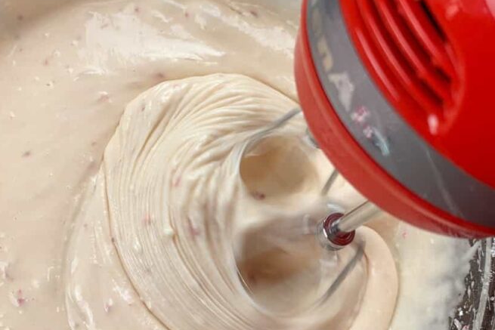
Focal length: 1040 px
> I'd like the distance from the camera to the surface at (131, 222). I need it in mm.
419
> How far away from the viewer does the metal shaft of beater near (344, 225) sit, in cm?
39.9
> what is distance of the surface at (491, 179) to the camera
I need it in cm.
26.9
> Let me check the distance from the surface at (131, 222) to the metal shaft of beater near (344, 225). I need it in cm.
8.5
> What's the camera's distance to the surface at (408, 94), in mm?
269
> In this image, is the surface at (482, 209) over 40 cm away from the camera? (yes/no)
no
